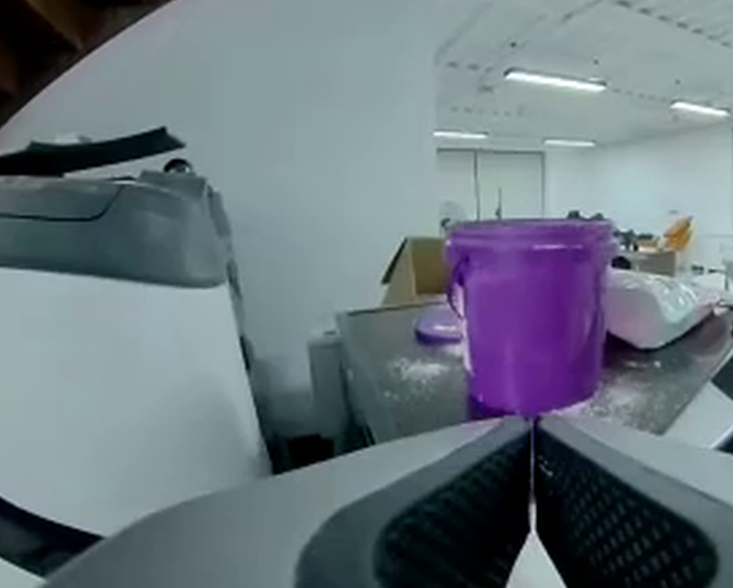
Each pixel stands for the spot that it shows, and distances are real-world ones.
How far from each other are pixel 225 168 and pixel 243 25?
541 millimetres

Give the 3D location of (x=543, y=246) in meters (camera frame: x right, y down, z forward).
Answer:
(0.134, -0.034, 0.291)

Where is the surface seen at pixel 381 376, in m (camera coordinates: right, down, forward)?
(0.014, 0.090, 0.459)

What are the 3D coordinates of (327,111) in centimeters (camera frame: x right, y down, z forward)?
(-18.7, -70.8, 156.7)

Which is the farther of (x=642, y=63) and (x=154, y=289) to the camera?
(x=642, y=63)

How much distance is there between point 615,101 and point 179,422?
5164 millimetres

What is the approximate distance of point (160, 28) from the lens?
132.9cm

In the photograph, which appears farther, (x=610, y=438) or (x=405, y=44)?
(x=405, y=44)

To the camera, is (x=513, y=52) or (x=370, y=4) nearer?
(x=370, y=4)

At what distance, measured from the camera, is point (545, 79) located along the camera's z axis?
11.326 ft

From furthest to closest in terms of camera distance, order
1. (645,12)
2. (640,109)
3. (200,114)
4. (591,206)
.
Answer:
(591,206)
(640,109)
(645,12)
(200,114)

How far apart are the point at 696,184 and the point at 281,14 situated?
18.283 ft

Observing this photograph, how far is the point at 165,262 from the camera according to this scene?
1.266 ft

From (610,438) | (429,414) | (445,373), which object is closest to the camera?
(610,438)

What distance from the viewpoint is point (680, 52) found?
100.76 inches

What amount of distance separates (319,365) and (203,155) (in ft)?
2.901

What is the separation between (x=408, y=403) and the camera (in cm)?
39.0

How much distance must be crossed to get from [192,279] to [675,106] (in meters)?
5.335

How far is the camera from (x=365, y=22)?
149.5 centimetres

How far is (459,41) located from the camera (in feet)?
10.556

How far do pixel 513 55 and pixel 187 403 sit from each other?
4059 millimetres

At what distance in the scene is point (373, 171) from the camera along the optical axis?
5.531 feet

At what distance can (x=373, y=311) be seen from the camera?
759 millimetres
